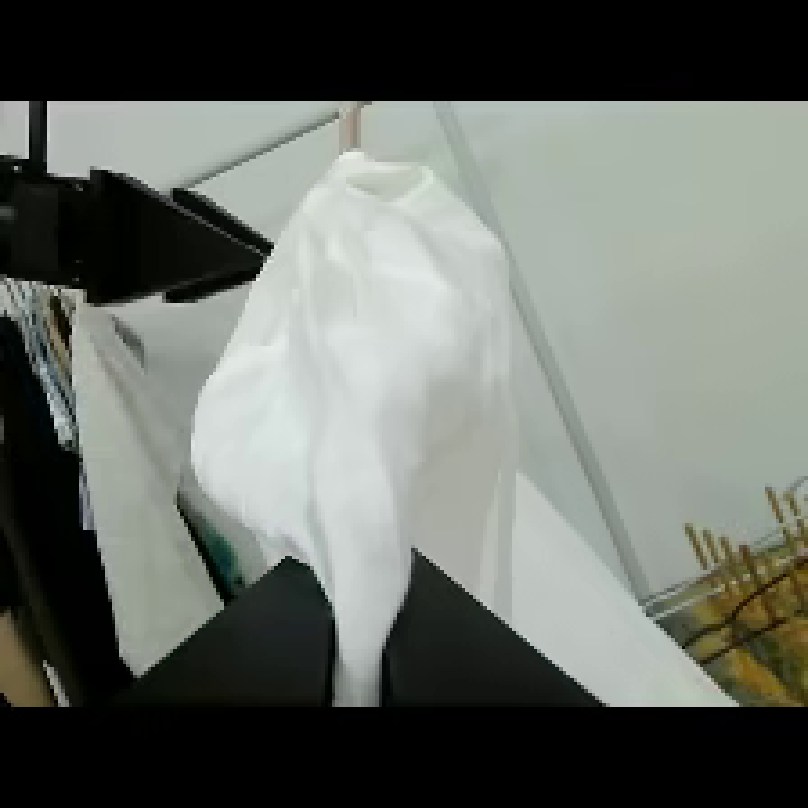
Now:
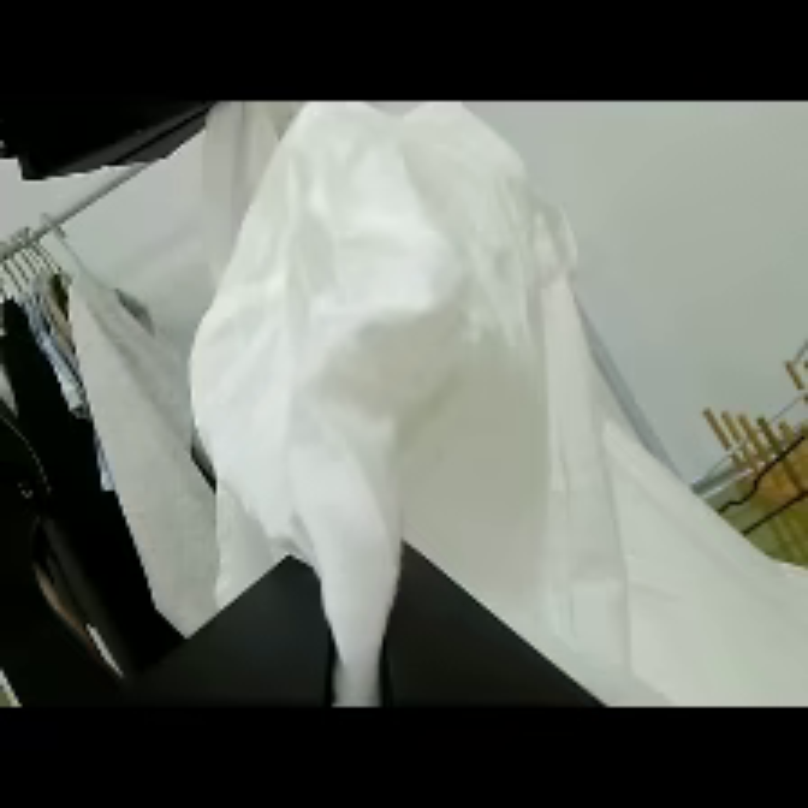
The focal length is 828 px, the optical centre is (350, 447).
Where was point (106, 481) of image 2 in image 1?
[86, 519]
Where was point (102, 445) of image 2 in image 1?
[88, 481]
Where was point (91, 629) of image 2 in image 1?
[49, 667]
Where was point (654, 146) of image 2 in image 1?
[669, 267]
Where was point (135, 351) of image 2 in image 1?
[131, 389]
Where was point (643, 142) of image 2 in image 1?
[659, 262]
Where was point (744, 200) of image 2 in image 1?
[747, 331]
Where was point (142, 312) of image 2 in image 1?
[136, 343]
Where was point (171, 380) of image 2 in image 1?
[163, 422]
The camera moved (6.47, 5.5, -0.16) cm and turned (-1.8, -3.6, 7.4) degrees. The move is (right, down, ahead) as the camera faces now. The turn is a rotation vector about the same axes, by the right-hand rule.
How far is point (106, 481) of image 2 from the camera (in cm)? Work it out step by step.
In image 1: (86, 519)
Lens distortion: small
Corrected for the turn = (86, 519) rotated by (1.8, 3.6, -7.4) degrees = (152, 521)
Shift in x = 152 - 106 = 46 px
Pixels from centre = 152 - 350 = -198 px
Depth = (focal length * move right - pixels from centre * move ahead) / shift = (828 * 6.47 - (-198) * (-0.16)) / 46 = (5357.16 - 31.68) / 46 = 5325.48 / 46 = 115.8 cm
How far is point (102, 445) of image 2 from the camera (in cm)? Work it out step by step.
In image 1: (88, 481)
Lens distortion: small
Corrected for the turn = (88, 481) rotated by (1.8, 3.6, -7.4) degrees = (149, 484)
Shift in x = 149 - 102 = 47 px
Pixels from centre = 149 - 350 = -201 px
Depth = (focal length * move right - pixels from centre * move ahead) / shift = (828 * 6.47 - (-201) * (-0.16)) / 47 = (5357.16 - 32.16) / 47 = 5325 / 47 = 113.3 cm
